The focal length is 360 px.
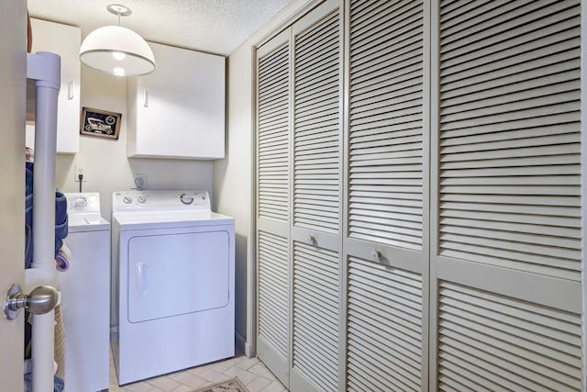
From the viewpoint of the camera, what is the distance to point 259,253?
243cm

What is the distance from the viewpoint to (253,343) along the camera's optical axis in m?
2.49

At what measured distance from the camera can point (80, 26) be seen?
89.7 inches

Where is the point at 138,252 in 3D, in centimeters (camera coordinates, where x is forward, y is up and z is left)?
(218, -35, 95)

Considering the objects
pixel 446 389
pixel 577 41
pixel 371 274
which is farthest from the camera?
pixel 371 274

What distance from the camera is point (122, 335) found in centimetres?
215

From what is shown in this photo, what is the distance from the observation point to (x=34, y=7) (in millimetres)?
2047

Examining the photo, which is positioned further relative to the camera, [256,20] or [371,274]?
[256,20]

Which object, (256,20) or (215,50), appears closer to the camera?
(256,20)

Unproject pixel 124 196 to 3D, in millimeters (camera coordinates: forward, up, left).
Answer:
(2654, 0, 1254)

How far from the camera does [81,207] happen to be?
2.43 metres

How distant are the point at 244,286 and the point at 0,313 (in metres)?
2.07

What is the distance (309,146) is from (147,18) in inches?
50.5

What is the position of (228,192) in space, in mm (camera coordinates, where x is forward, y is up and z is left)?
(2789, 29, 504)

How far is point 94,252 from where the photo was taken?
2.04 m

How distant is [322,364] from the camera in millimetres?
1807

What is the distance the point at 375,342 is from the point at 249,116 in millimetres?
1628

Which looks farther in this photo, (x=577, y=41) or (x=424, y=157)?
(x=424, y=157)

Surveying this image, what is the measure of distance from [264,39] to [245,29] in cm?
15

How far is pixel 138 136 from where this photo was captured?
7.98 feet

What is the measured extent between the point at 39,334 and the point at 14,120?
0.44m

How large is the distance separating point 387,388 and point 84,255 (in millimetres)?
1709

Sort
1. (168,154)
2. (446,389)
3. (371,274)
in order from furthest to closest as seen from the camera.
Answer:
(168,154) → (371,274) → (446,389)
